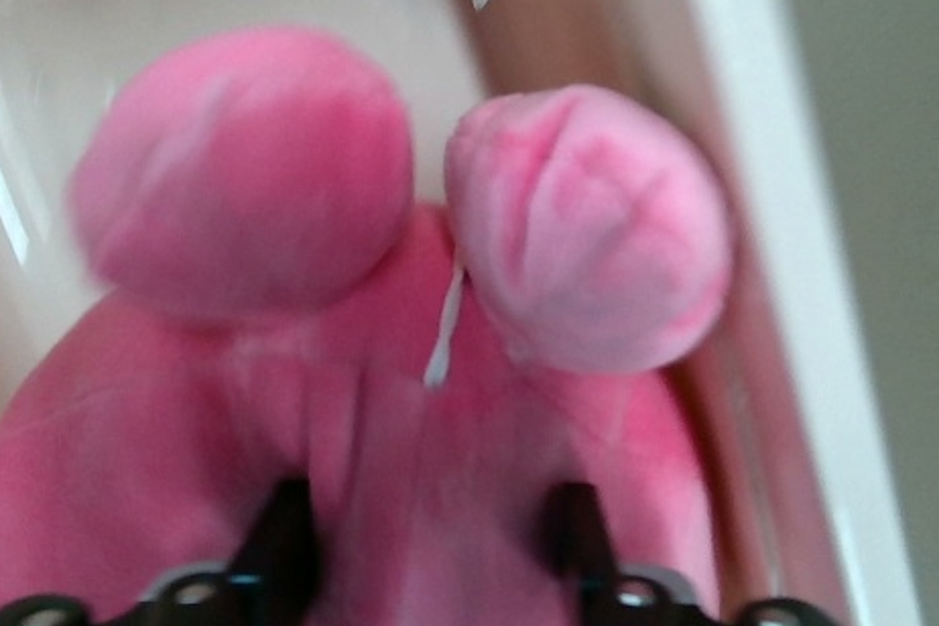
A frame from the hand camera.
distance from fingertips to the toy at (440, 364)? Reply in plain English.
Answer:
3.7 centimeters from the fingertips.
